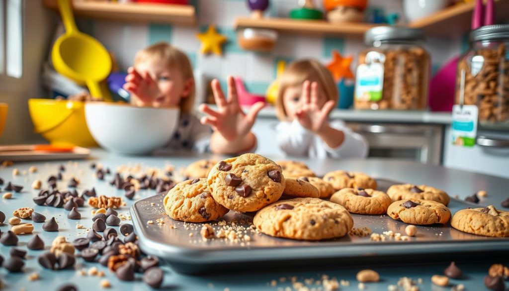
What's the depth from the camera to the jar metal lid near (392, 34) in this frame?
About 1096mm from the camera.
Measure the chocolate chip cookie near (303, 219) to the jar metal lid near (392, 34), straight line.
Approximately 638mm.
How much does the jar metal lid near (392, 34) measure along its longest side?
Probably 108mm.
